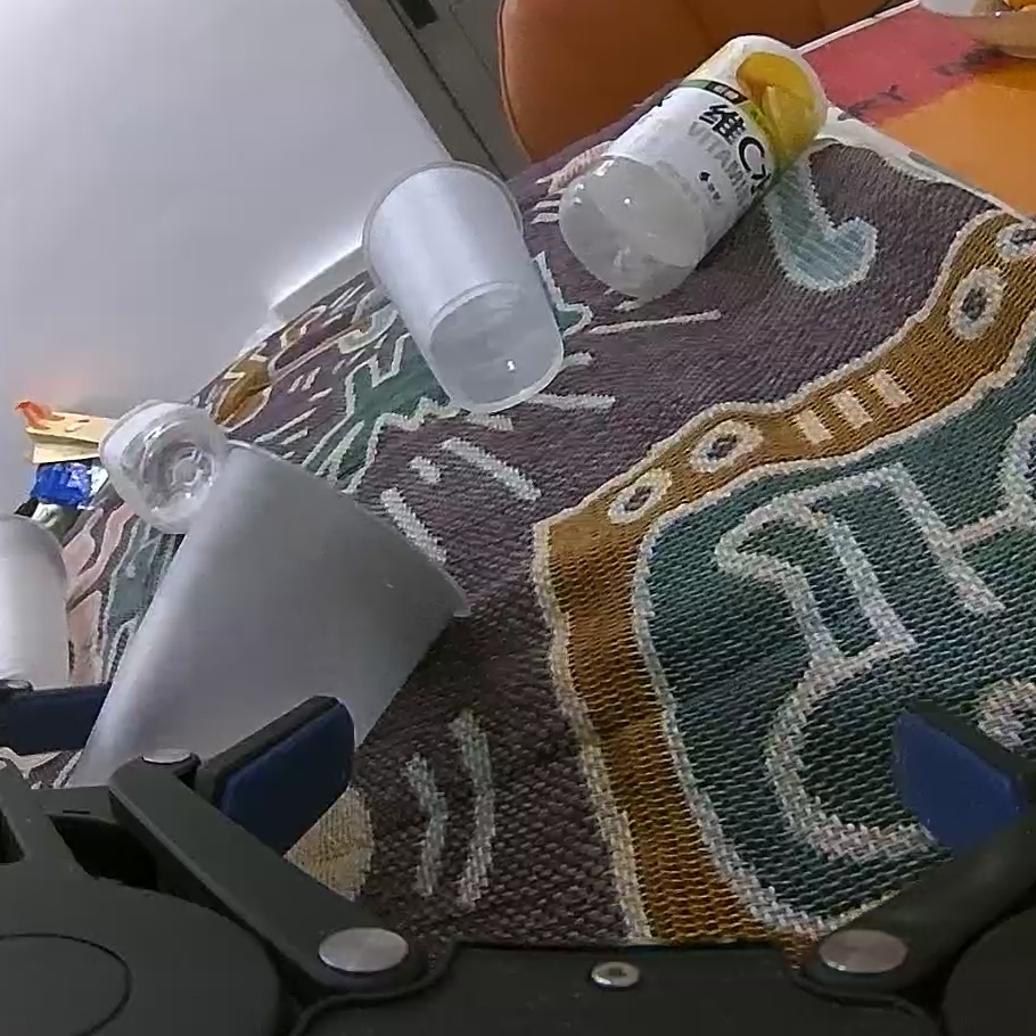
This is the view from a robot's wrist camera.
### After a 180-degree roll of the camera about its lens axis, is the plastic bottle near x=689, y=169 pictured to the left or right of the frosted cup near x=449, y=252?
left

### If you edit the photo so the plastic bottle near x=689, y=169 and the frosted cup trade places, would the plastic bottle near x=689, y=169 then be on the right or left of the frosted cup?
left

